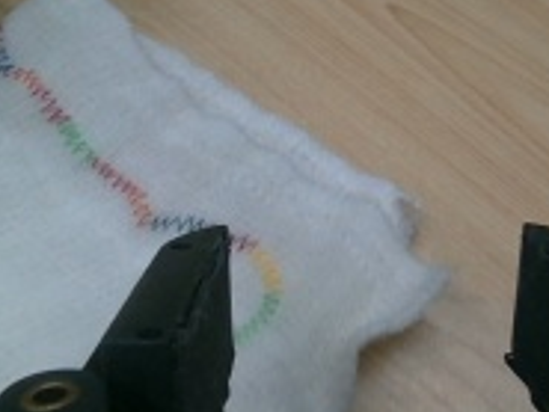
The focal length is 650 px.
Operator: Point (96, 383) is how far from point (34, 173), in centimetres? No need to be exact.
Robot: ~11 cm
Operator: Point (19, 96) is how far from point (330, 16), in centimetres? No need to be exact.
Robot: ~9 cm
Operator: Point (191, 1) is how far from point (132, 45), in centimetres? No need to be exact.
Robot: ~3 cm
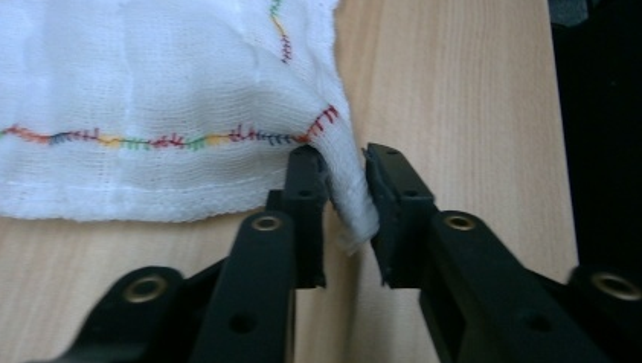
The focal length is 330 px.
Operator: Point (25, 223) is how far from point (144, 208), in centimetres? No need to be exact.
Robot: ~5 cm
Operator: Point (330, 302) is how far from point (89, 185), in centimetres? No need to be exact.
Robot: ~9 cm
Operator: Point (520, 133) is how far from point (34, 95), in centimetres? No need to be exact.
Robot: ~19 cm
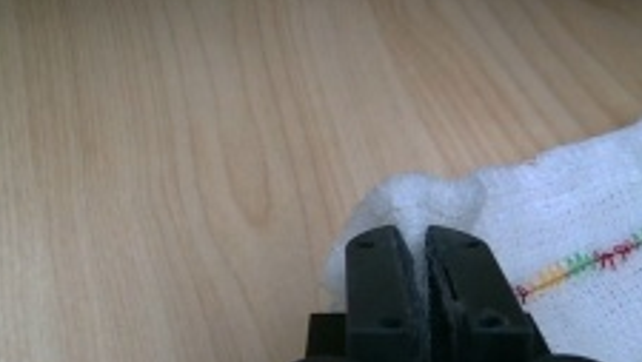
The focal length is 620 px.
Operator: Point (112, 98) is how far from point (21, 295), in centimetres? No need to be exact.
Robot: ~5 cm
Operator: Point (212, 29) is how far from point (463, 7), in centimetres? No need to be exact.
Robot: ~8 cm
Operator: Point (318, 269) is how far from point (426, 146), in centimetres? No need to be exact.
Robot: ~5 cm
